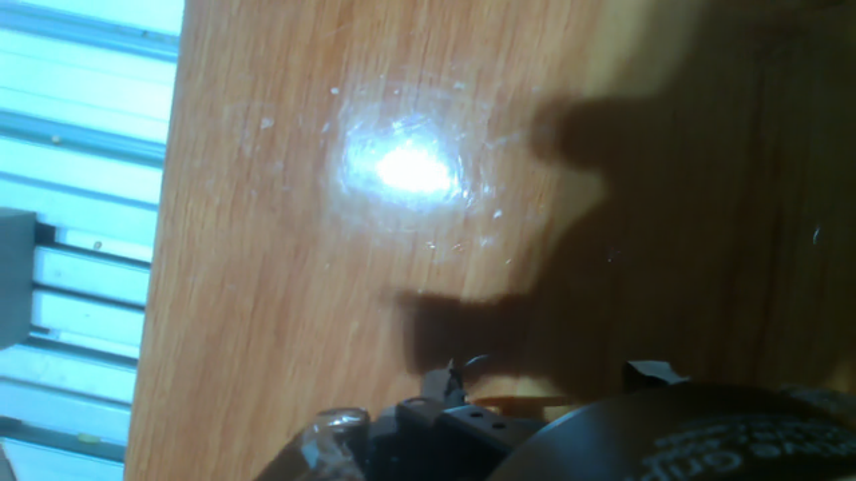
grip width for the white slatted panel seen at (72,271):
1.6cm
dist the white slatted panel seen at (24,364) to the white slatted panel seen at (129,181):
9.9cm
